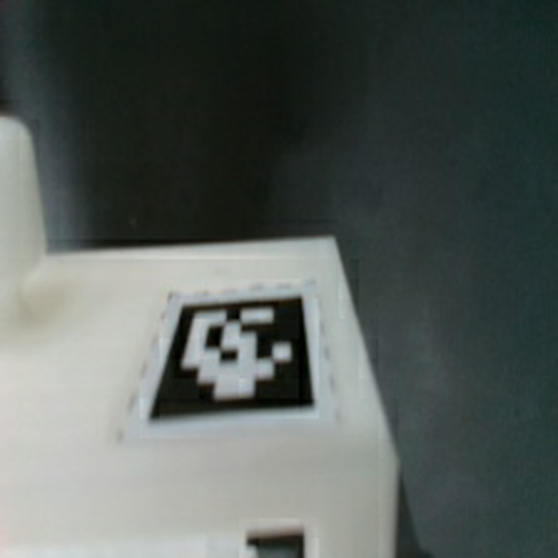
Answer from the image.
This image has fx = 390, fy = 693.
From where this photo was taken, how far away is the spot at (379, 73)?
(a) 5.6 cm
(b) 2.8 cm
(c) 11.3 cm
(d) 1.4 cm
c
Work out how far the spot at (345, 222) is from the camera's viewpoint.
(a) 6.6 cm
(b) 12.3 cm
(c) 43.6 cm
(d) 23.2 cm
b
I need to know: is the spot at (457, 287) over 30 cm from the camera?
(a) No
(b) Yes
a
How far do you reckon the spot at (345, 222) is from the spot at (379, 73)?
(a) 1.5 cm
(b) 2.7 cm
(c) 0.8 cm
b
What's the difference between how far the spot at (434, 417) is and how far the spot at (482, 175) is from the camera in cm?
2.1 cm
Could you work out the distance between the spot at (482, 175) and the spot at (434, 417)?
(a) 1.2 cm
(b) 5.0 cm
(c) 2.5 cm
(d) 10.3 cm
b
